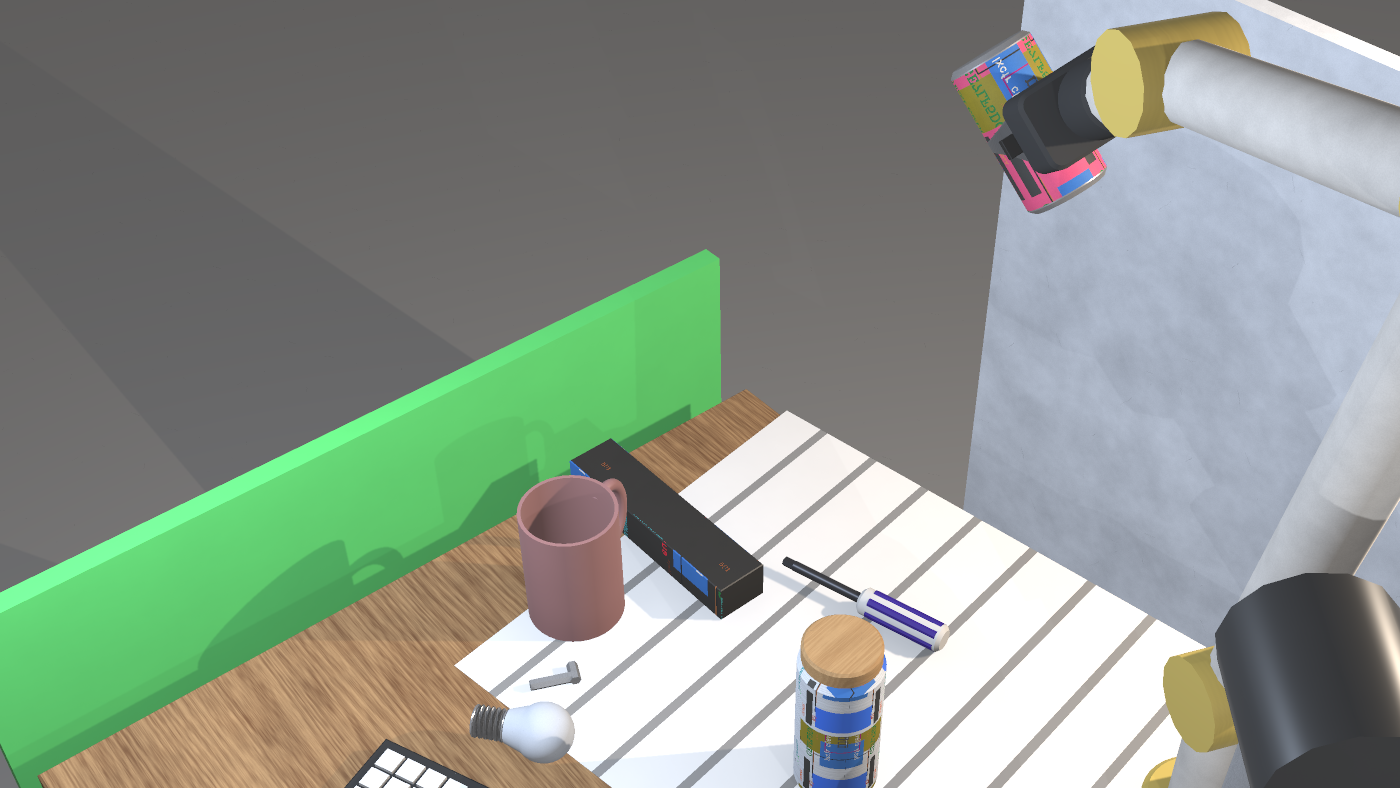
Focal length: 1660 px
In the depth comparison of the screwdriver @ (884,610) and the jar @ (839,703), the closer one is the jar.
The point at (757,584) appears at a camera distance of 1.4m.
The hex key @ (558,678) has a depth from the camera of 1.3m.
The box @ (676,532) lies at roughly 1.4m from the camera.
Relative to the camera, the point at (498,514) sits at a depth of 1.5m.
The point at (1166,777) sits 1.2m from the camera.
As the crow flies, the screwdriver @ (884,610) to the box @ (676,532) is 0.2m.
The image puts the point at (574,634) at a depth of 1.3m.
